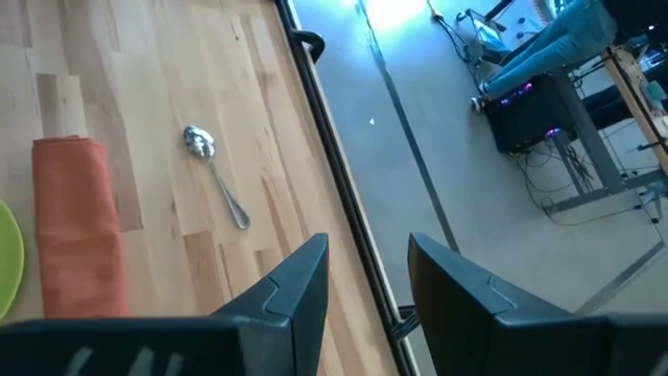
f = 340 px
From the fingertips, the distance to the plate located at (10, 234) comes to forty-four centimetres.
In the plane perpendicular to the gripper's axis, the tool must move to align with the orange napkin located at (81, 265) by thirty centimetres to the left and sixteen centimetres down.
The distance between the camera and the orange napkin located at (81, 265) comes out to thirty-eight centimetres.
